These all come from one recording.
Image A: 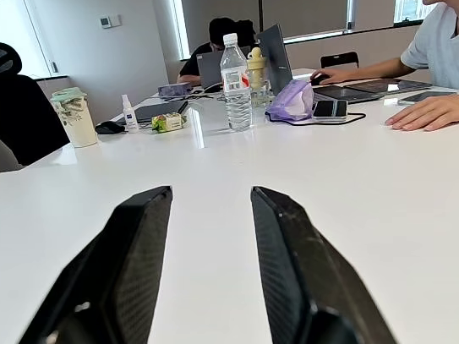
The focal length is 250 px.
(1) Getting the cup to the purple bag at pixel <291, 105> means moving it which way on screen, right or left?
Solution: right
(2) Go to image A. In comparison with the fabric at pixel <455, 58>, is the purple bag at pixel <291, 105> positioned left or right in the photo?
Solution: left
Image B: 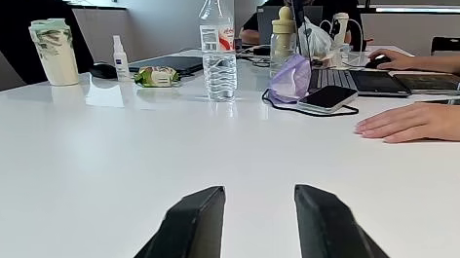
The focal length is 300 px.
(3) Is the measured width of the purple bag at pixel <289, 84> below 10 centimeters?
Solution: yep
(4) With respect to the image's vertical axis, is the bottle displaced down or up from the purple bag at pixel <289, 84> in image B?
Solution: up
